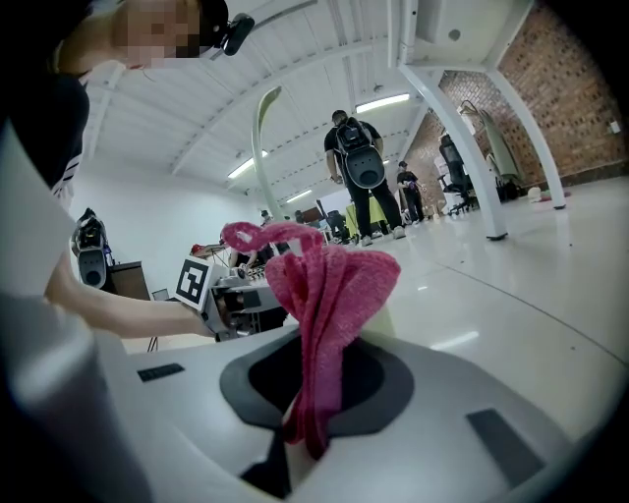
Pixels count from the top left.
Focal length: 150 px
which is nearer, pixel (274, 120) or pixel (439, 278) It's pixel (439, 278).
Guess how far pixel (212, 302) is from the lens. That's 0.15 metres.
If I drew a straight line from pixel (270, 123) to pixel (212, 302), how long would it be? The distance is about 3.69 metres.
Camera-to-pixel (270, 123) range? That's 2.45 metres.
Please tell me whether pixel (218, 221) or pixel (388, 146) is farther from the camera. The more distant is pixel (388, 146).
